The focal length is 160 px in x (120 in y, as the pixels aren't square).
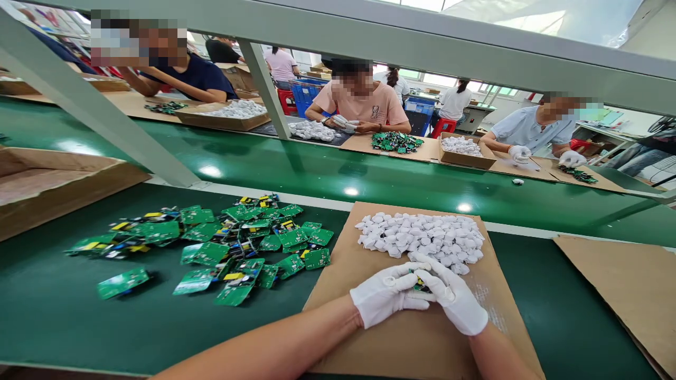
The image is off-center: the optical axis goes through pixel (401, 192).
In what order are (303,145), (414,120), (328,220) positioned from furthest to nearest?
(414,120), (303,145), (328,220)

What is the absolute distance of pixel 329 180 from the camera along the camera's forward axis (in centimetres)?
125.8

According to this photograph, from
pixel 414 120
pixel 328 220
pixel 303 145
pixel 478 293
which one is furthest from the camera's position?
pixel 414 120

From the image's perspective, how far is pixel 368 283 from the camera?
262 mm

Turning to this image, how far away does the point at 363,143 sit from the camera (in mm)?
842

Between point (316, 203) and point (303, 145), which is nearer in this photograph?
point (316, 203)

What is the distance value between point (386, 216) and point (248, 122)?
0.91 m

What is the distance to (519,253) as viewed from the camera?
0.42 metres

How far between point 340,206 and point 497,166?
84.4 cm

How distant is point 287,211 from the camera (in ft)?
1.34

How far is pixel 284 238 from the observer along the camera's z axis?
13.00 inches

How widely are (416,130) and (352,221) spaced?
2.92 metres

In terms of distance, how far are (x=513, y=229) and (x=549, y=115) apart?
3.910 ft

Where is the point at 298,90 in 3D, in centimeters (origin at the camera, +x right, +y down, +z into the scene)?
(-158.1, -207.9, 252.0)

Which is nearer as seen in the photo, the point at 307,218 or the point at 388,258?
the point at 388,258

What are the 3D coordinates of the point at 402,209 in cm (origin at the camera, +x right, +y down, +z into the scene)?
(0.4, 6.2, 44.4)

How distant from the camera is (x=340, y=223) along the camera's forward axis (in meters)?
0.41

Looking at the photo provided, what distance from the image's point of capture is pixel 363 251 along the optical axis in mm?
358

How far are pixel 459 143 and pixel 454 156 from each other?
0.650 ft

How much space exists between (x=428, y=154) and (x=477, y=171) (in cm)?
26.6

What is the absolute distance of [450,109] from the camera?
2.79m

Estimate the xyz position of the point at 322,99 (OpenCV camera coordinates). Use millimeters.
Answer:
(-468, -732, 975)

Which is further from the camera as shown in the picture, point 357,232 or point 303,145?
point 303,145
